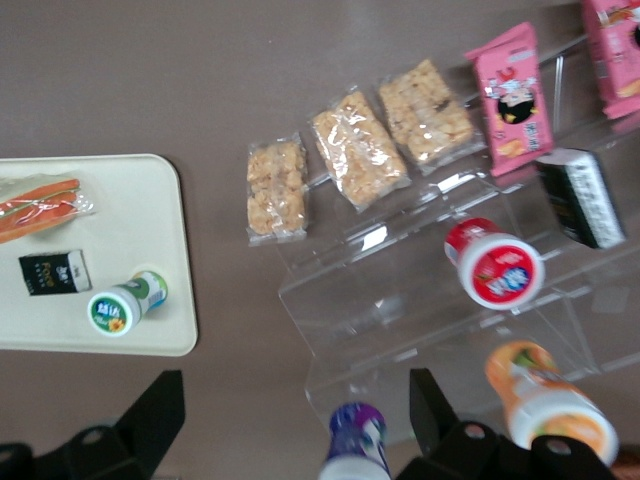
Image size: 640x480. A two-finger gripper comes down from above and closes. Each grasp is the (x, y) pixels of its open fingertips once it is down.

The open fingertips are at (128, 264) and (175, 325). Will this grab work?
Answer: No

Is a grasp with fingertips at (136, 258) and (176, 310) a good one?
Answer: No

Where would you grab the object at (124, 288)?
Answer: [[107, 278], [145, 329]]

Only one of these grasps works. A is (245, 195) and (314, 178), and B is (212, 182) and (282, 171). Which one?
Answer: A

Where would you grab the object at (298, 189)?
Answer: [[242, 193], [317, 186]]

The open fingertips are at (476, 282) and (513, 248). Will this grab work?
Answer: No

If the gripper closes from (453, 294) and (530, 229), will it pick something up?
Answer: Yes

